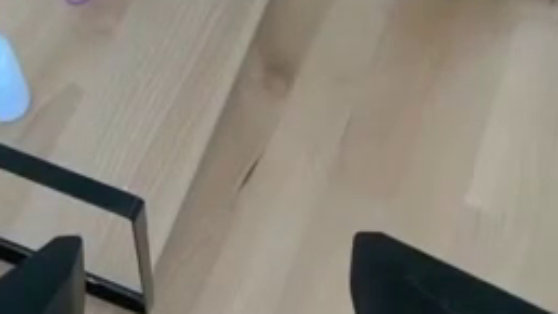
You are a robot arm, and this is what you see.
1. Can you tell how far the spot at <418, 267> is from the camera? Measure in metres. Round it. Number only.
0.09
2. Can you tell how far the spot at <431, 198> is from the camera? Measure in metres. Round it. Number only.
0.52
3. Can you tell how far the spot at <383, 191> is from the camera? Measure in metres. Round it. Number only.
0.51
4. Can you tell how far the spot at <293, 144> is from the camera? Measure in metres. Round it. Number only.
0.52
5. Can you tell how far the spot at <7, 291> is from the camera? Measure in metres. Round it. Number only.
0.08
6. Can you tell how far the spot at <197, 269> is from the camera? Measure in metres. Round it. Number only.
0.47
